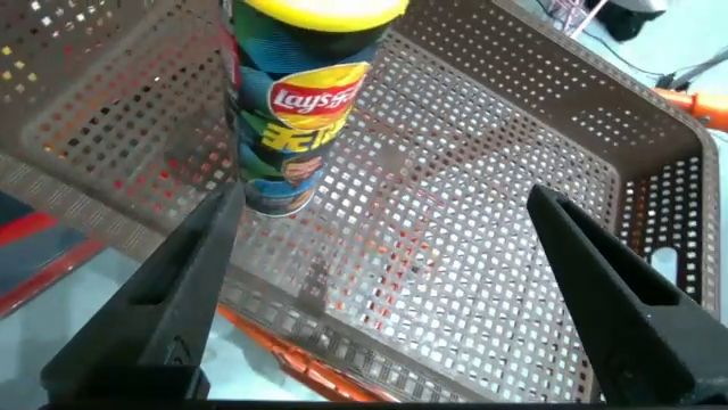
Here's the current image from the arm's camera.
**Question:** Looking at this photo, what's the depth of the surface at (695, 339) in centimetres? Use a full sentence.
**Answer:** Along the camera's viewing axis, the surface at (695, 339) is 7.1 cm out.

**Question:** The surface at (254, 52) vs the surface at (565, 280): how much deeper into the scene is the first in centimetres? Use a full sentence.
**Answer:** From the camera, the surface at (254, 52) is more distant than the surface at (565, 280) by 5.1 cm.

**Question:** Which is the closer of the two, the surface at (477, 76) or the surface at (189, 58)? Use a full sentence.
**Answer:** The surface at (477, 76) and the surface at (189, 58) differ in depth, and the closer of them is the surface at (189, 58).

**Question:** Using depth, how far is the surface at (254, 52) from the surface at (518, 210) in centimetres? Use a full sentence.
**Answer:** Taking depth into account, the surface at (254, 52) and the surface at (518, 210) are 31.1 cm apart.

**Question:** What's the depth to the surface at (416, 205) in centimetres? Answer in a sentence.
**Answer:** The distance from the camera to the surface at (416, 205) comes out to 35.6 cm.

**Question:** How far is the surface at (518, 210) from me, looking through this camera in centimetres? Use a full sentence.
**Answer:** Seen from the camera, the surface at (518, 210) lies at a depth of 38.2 cm.

